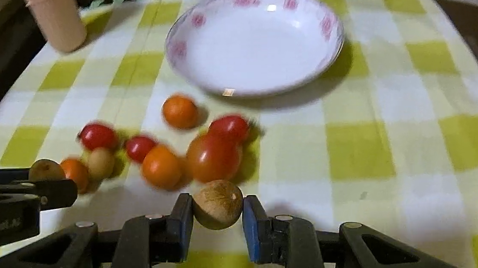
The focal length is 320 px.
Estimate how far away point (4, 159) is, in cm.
29.3
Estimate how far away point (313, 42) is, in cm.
31.7
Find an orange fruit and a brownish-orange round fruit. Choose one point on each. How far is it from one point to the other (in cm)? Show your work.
Orange fruit: pixel (162, 170), depth ~ 23.6 cm
Brownish-orange round fruit: pixel (75, 168), depth ~ 24.5 cm
Offset in the image plane ~ 7.7 cm
Depth offset = 24.5 - 23.6 = 0.9 cm
Distance = sqrt(offset in the image plane**2 + depth offset**2) = sqrt(7.7**2 + 0.9**2) = 7.8 cm
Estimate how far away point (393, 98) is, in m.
0.267
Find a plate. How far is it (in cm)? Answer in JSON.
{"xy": [256, 41], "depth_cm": 33.8}
